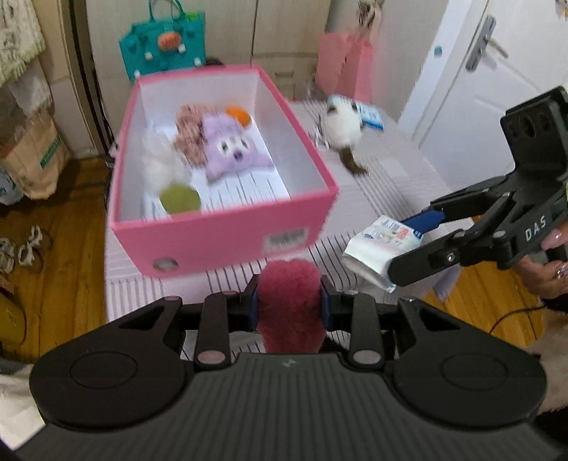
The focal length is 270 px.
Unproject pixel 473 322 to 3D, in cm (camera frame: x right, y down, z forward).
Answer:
(87.1, 48.5, 94.8)

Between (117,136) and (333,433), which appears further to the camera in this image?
(117,136)

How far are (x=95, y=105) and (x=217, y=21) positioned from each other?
66.0cm

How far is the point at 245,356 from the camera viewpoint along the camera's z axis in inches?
2.39

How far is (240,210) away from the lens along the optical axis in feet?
0.68

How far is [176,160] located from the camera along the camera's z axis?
32.6cm

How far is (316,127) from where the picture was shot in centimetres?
48.1

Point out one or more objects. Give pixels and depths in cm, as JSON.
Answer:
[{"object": "striped table", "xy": [391, 184], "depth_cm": 42.1}, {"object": "magenta fluffy pompom", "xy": [289, 305], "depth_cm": 12.0}]

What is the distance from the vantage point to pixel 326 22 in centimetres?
97.7

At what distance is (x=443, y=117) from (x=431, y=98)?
11.4 cm

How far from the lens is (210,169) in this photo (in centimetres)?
33.2

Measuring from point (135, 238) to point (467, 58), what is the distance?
3.051 feet

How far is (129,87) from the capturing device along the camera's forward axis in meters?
0.88

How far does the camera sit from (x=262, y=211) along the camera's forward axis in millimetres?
219

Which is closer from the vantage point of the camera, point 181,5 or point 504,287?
point 181,5

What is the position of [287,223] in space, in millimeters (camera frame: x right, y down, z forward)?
(1, 4, 247)

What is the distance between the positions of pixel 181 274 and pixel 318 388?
0.827 feet

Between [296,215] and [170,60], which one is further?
[170,60]
